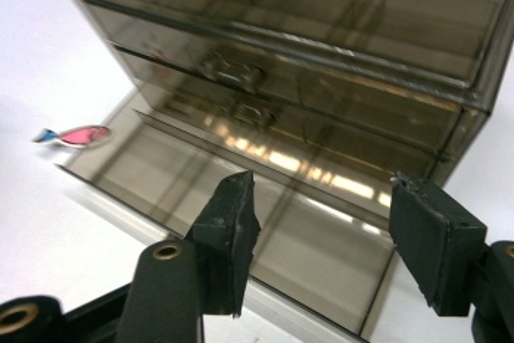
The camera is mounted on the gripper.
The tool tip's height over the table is ten centimetres.
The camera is twenty centimetres above the table.
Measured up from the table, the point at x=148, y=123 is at zero centimetres.
